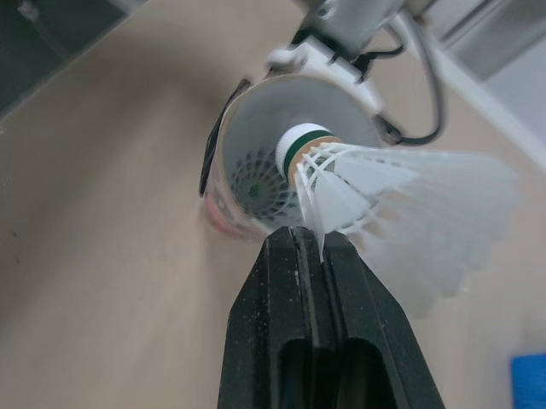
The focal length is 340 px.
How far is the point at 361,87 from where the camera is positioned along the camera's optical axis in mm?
208

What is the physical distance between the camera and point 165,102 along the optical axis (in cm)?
26.6

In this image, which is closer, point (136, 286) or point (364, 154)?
point (364, 154)

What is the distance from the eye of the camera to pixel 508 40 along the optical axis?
82.9 centimetres

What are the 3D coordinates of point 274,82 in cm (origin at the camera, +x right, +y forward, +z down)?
(0.0, 13.7, -5.1)

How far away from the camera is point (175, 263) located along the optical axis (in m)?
0.219

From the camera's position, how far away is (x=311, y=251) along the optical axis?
7.5 centimetres

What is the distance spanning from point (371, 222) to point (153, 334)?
15.0 centimetres

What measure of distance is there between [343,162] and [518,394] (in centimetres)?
36.2

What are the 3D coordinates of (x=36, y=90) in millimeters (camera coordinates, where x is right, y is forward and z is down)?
(-160, 221, -77)

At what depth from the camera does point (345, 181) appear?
106 millimetres

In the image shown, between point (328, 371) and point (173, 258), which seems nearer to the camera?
point (328, 371)

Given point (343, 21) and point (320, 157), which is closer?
point (320, 157)

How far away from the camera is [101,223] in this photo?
8.08 inches

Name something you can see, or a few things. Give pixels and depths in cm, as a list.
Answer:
- shuttlecock (385, 204): 10.9 cm

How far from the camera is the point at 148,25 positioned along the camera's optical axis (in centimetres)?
29.4

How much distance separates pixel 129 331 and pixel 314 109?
0.159 metres
